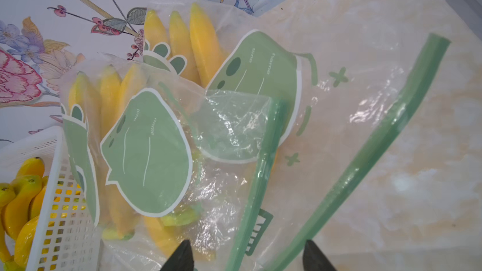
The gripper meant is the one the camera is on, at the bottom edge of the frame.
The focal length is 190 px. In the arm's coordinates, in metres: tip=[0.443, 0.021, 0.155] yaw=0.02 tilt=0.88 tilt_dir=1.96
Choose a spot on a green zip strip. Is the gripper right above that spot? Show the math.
Green zip strip: pixel (278, 263)
Where the gripper would land: (302, 233)
Gap right in the picture ≈ -0.029 m
Gap up in the picture ≈ -0.029 m
Picture right, in the arm's axes = (cos(yaw), sin(yaw)) = (cos(0.02), sin(0.02)) = (1.000, 0.020)
Picture up, in the arm's axes = (-sin(yaw), cos(yaw)) = (-0.020, 1.000)
Move = gap right * picture right + gap up * picture up = -0.029 * (1.000, 0.020) + (-0.029) * (-0.020, 1.000) = (-0.028, -0.030) m
Goal = tip + move = (0.443, 0.021) + (-0.028, -0.030) = (0.415, -0.009) m
Length of the move = sqrt((-0.028)^2 + (-0.030)^2) = 0.041 m
Lined up (within 0.02 m)? 0.041 >= 0.02, so no
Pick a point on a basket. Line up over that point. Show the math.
Basket: pixel (61, 269)
Where the gripper would land: (302, 233)
Gap right in the picture ≈ -0.336 m
Gap up in the picture ≈ -0.052 m
Picture right, in the arm's axes = (cos(yaw), sin(yaw)) = (cos(0.02), sin(0.02)) = (1.000, 0.020)
Picture up, in the arm's axes = (-sin(yaw), cos(yaw)) = (-0.020, 1.000)
Move = gap right * picture right + gap up * picture up = -0.336 * (1.000, 0.020) + (-0.052) * (-0.020, 1.000) = (-0.335, -0.059) m
Goal = tip + move = (0.443, 0.021) + (-0.335, -0.059) = (0.108, -0.038) m
Length of the move = sqrt((-0.335)^2 + (-0.059)^2) = 0.340 m
Lined up before the move (within 0.02 m)? 0.340 >= 0.02, so no
